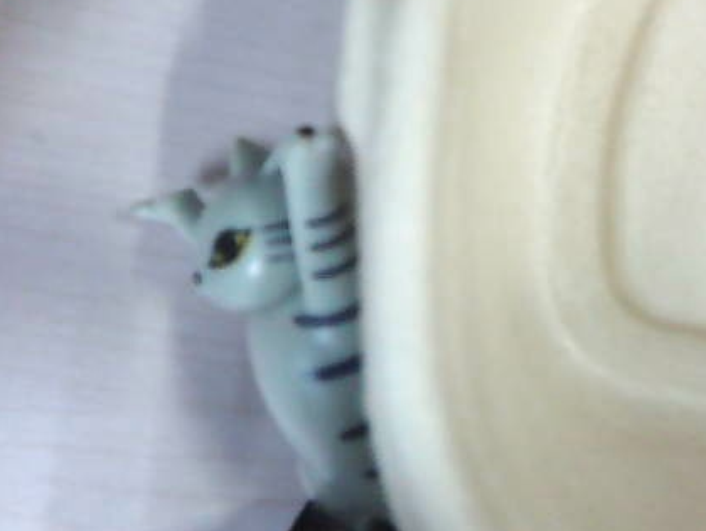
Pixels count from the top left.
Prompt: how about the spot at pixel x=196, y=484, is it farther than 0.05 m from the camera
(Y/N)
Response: Y.

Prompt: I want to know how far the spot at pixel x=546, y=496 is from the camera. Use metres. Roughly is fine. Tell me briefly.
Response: Depth: 0.10 m.

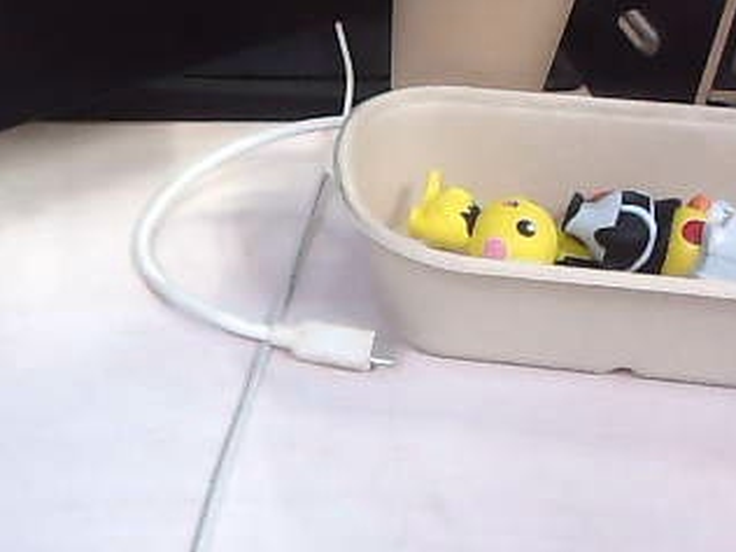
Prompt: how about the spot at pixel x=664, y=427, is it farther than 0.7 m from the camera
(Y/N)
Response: N.

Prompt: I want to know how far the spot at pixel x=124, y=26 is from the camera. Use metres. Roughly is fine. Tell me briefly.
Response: Depth: 0.35 m.

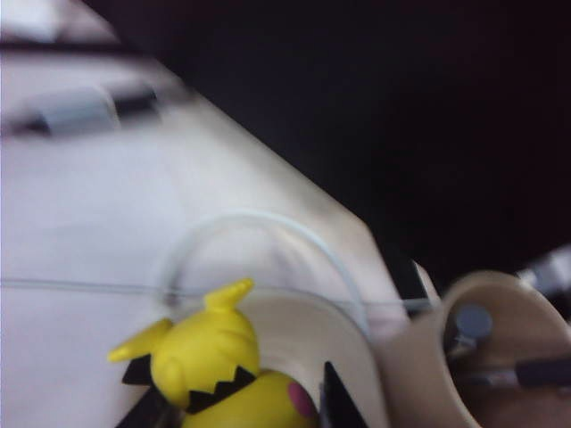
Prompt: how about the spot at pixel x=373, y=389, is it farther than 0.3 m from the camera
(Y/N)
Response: N.

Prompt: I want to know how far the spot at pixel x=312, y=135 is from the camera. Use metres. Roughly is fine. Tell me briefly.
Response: Depth: 0.22 m.

